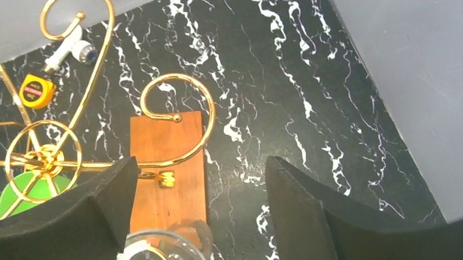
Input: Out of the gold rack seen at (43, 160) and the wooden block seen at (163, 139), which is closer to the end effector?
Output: The gold rack.
